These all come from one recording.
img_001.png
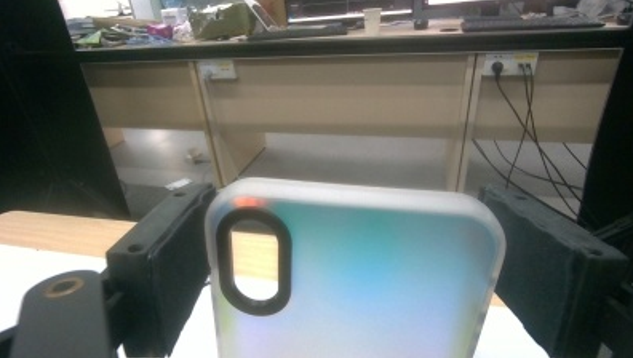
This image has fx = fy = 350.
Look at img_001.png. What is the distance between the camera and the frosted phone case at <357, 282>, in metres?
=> It's about 0.08m away.
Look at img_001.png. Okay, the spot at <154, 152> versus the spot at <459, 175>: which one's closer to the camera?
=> It's the spot at <459, 175>.
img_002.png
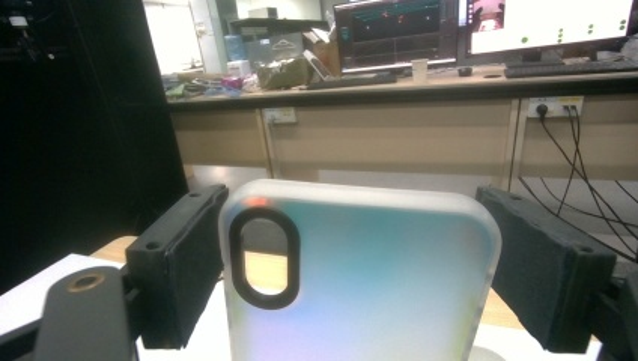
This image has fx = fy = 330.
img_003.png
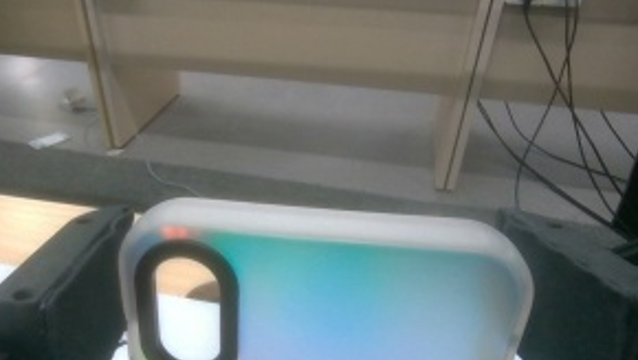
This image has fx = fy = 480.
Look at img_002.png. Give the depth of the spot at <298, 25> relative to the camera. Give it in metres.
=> The spot at <298, 25> sits about 2.01m away.
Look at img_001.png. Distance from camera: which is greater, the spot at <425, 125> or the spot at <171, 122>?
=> Farther: the spot at <171, 122>
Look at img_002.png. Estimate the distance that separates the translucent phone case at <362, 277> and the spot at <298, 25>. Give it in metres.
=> Best guess: 2.17m.
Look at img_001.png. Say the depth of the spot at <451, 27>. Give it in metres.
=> Roughly 1.36m from the viewpoint.
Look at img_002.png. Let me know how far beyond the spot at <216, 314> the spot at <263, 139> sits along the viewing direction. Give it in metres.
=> I'd say 1.37m.
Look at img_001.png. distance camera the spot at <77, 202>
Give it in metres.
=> 1.42m.
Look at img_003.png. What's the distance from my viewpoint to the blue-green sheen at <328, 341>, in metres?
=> About 0.08m from the camera.
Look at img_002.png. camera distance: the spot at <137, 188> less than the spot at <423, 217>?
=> no
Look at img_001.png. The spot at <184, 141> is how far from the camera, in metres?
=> It's about 2.53m away.
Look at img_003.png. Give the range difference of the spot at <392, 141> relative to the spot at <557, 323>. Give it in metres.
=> It's 1.84m deeper.
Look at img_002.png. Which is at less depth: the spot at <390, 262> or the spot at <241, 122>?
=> That would be the spot at <390, 262>.
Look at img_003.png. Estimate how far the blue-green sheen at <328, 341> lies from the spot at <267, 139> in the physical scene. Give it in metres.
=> Estimated: 1.81m.
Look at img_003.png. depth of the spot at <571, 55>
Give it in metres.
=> 1.35m or so.
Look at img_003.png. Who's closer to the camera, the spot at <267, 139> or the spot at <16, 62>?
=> Closer: the spot at <267, 139>
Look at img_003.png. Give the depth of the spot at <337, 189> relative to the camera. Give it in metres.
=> The camera is 1.60m from the spot at <337, 189>.
